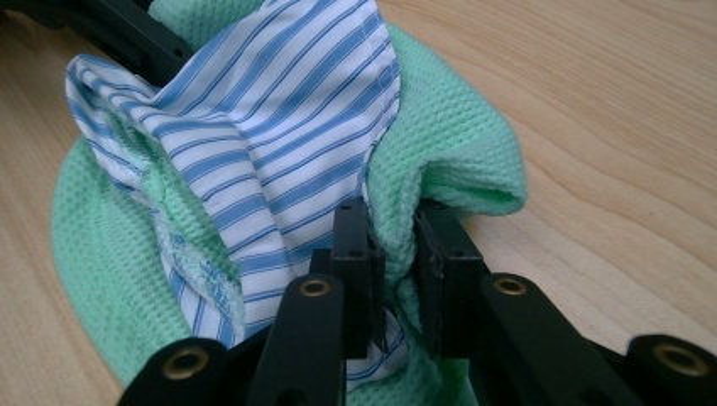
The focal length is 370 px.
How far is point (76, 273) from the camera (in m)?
0.098
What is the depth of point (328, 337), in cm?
5.5
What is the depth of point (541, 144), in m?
0.132
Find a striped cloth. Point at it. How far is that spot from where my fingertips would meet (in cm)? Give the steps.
Where the fingertips would meet: at (386, 224), depth ≈ 11.2 cm
Striped cloth: at (269, 117), depth ≈ 10.7 cm
Forward = object depth - fingertip depth = 10.7 - 11.2 = -0.5 cm
Right of the fingertips ≈ -3.5 cm
Down from the fingertips ≈ -3.1 cm
Distance = sqrt(forward^2 + right^2 + down^2) = sqrt((-0.5)^2 + (-3.5)^2 + (-3.1)^2) = 4.7 cm
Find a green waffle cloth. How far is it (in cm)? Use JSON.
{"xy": [447, 158], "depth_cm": 8.6}
